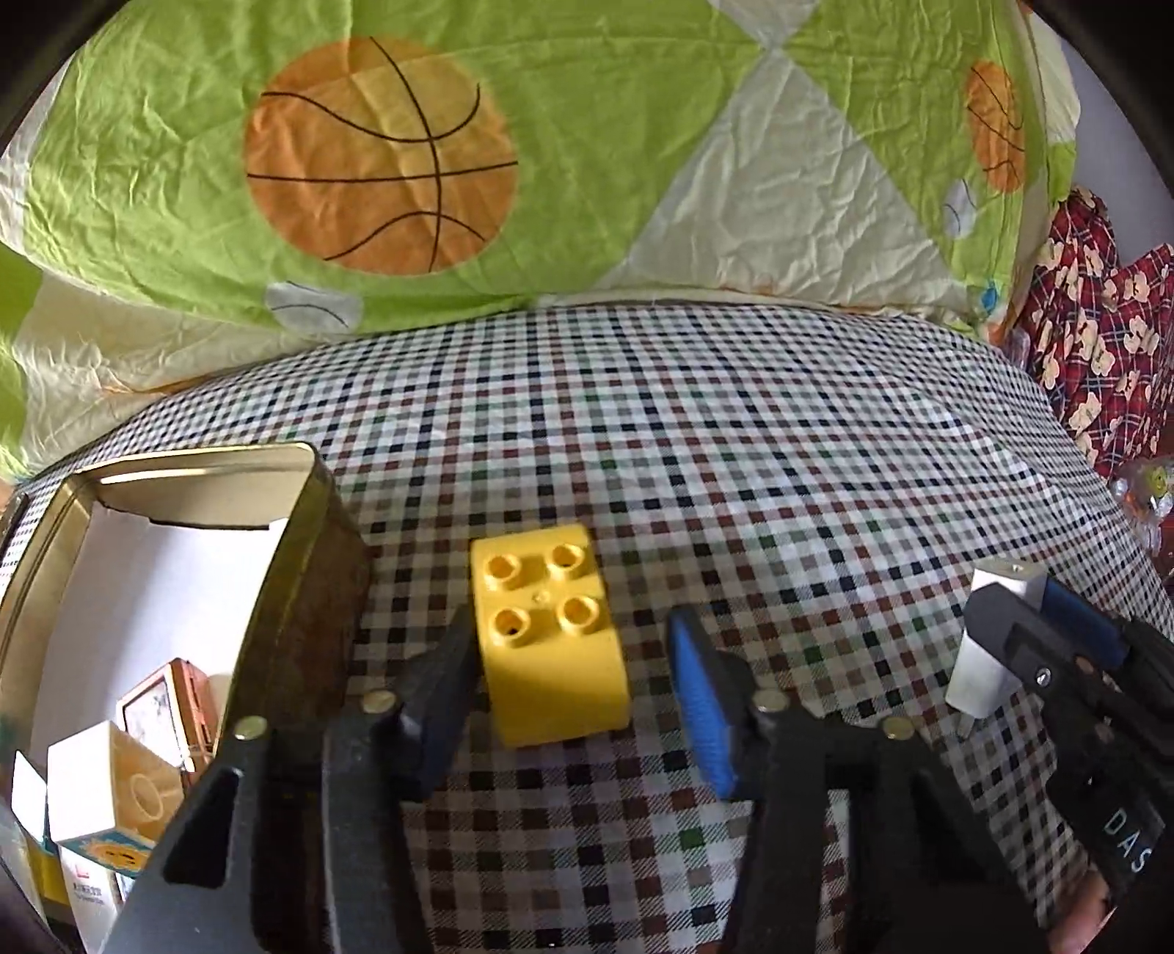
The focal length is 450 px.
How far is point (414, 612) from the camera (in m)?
0.144
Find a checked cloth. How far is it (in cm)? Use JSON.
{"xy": [735, 455], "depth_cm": 19.6}
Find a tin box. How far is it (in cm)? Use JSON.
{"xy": [315, 557], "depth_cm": 11.3}
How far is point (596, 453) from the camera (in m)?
0.197
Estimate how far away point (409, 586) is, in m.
0.151
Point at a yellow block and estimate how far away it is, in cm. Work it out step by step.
Location: (546, 646)
Opposite edges: (479, 648), (613, 622)
Size in the image = √((613 − 479)² + (648 − 622)²) = 136 px
Physical size ≈ 3.1 cm
Distance from the camera = focal length × physical size ÷ size in the image = 450 × 3.1 ÷ 136 = 10.3 cm
